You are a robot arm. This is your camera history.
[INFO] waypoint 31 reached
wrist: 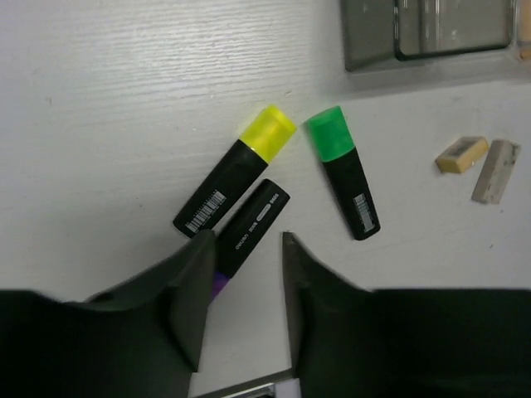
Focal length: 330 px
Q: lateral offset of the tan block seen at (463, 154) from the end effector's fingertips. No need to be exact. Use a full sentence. Centering the tool tip on the tan block seen at (463, 154) calls for a sideways translation of 165mm to the right.
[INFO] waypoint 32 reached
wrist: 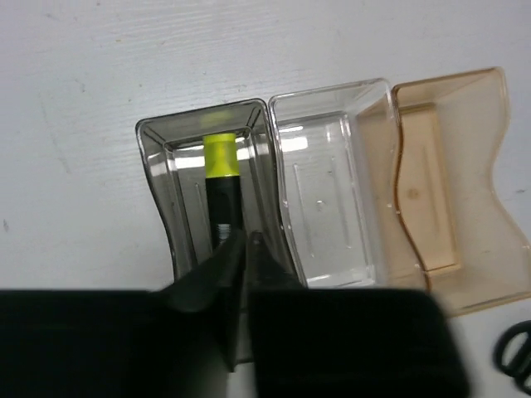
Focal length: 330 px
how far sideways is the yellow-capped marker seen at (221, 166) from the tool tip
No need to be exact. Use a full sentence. The side-to-side move that centers the gripper on the yellow-capped marker seen at (221, 166) is 24mm to the left.
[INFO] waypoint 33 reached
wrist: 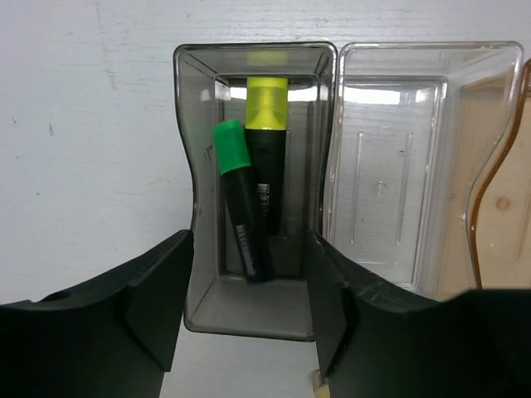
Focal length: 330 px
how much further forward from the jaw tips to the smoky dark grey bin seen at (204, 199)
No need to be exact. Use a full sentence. Only counting the approach direction, the smoky dark grey bin seen at (204, 199) is forward of the fingertip plane by 55mm.
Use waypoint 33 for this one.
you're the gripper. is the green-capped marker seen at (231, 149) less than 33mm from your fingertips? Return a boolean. False
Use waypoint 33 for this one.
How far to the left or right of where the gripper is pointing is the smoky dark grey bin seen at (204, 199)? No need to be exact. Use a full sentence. Laterally, the smoky dark grey bin seen at (204, 199) lies away from the gripper tips by 31mm to the left.
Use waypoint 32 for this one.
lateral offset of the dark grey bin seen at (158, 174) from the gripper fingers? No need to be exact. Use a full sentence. The lateral shift required before the jaws line up with the dark grey bin seen at (158, 174) is 62mm to the left.
